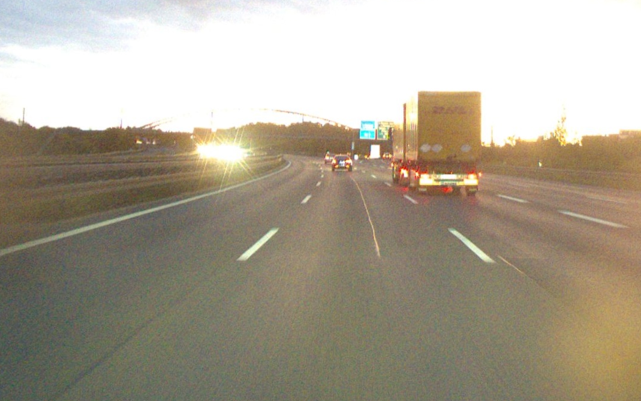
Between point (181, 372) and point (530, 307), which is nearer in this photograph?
point (181, 372)

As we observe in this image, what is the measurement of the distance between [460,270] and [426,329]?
4.50 meters

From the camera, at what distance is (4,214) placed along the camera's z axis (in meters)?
21.2

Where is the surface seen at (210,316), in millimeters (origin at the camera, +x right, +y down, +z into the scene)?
(-1056, 1063, 9483)

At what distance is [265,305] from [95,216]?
49.1 ft

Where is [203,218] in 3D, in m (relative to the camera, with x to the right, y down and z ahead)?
(-2.90, 0.42, 24.35)

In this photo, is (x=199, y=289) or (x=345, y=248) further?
(x=345, y=248)

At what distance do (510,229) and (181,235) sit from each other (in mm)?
6663

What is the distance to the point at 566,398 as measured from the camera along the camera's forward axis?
6111mm

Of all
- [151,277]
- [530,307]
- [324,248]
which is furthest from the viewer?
[324,248]

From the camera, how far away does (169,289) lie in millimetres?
11475

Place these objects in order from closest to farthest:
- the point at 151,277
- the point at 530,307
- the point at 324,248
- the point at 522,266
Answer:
the point at 530,307 < the point at 151,277 < the point at 522,266 < the point at 324,248

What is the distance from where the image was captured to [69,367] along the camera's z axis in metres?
7.23

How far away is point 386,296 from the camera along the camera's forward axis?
10.7 m

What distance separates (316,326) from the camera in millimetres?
8821

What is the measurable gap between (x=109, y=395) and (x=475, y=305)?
463cm

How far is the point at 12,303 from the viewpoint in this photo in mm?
10428

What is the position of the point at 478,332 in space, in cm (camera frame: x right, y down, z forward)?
(138, 110, 846)

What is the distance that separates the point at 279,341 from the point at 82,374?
1.82 m

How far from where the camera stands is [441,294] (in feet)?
35.7

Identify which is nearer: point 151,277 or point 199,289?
point 199,289

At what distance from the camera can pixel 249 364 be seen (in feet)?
23.8

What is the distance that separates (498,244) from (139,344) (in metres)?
9.99
